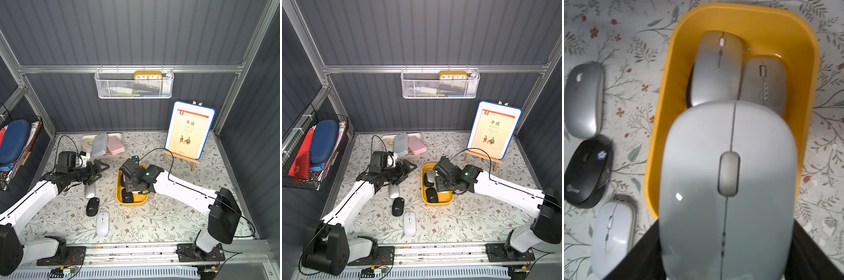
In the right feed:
Input: How far do I need to slide sideways to line up with the pale grey mouse seen at 764,84 in inches?
Output: Right 1.7 inches
Input: Which gripper-frame move puts the fingers right at the silver mouse seen at 715,68 in inches?
Output: Left 0.6 inches; up 2.2 inches; forward 5.7 inches
Input: Quick check: fingertips to the pale grey mouse seen at 764,84, along the approach axis, how far in inches?
Output: Around 5.7 inches
Input: Fingertips to the white mouse seen at 728,188: how far in inches?
Output: Around 1.6 inches
